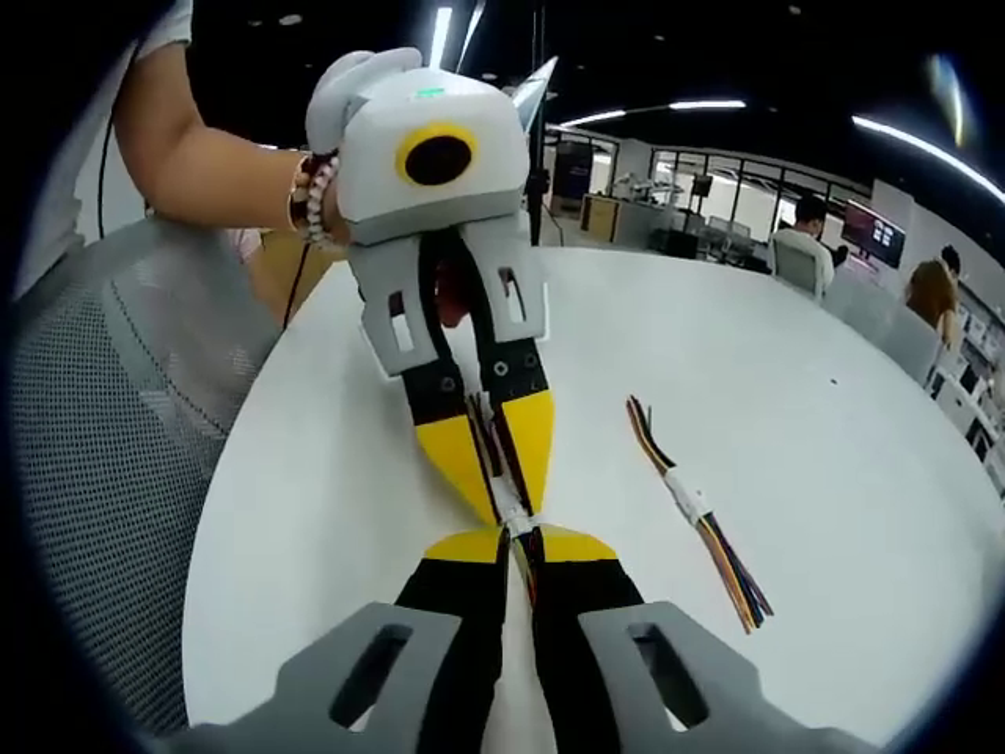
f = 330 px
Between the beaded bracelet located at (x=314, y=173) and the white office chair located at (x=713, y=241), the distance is 545.1 centimetres.
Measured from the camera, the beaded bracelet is 13.9 centimetres away.
